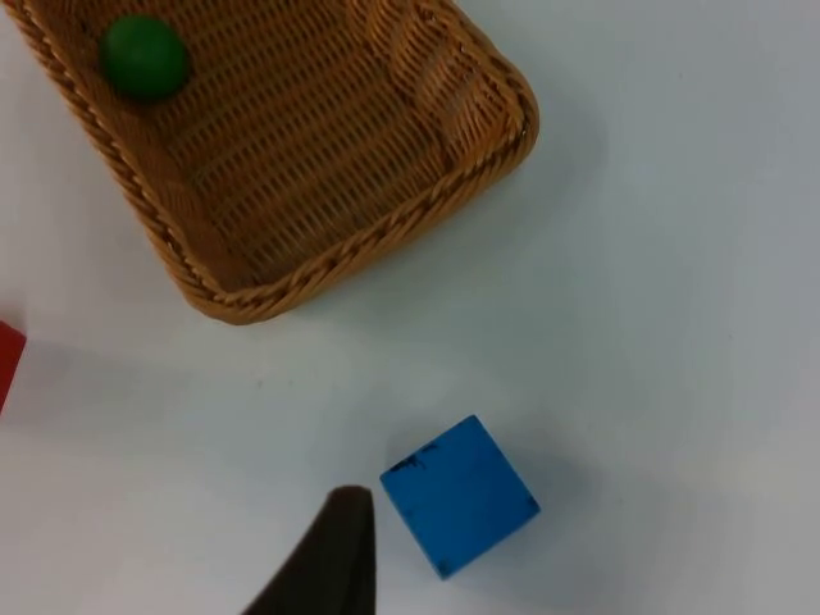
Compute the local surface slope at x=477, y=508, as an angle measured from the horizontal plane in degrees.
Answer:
0°.
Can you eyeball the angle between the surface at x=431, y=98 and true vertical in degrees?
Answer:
28°.
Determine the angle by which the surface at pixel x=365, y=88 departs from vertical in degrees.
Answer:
88°.
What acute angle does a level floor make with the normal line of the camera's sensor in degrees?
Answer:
69°.
